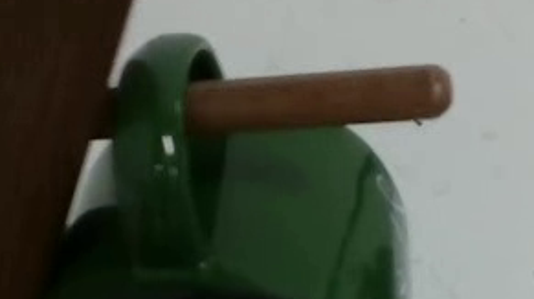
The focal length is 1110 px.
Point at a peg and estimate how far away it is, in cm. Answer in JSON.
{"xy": [318, 98], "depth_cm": 18.6}
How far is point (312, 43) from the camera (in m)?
0.452
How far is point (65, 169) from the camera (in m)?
0.198
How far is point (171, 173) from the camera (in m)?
0.190
